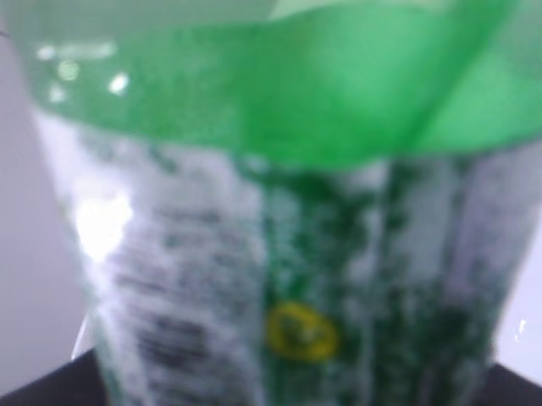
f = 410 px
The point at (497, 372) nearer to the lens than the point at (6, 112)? yes
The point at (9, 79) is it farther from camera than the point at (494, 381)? yes
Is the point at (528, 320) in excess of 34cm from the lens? no
